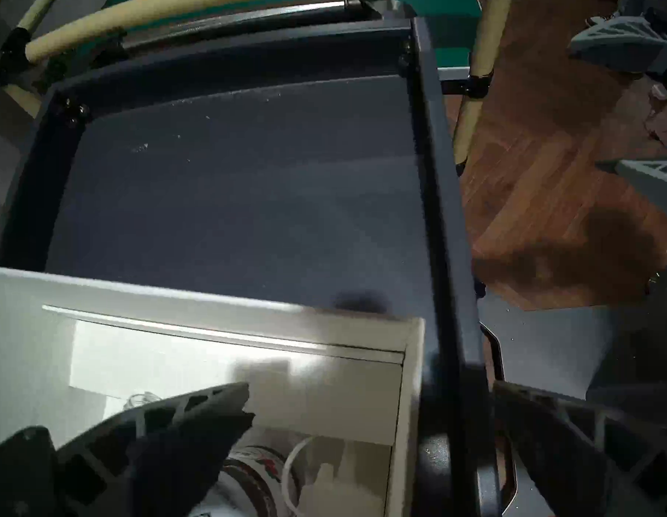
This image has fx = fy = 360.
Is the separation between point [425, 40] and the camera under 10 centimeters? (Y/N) N
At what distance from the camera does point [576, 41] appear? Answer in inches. 6.9 inches
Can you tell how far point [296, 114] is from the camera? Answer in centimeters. 32.6 centimeters
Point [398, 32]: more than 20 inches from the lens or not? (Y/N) N
